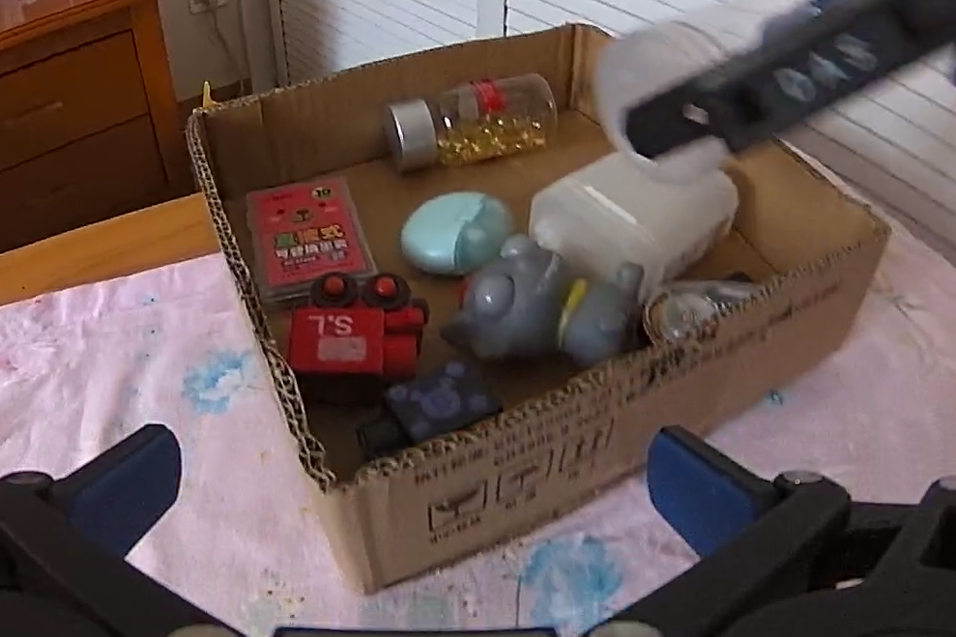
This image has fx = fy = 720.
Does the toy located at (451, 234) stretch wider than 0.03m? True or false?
true

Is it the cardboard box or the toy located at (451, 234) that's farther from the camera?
the toy

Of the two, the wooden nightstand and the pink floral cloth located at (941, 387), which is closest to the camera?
the pink floral cloth

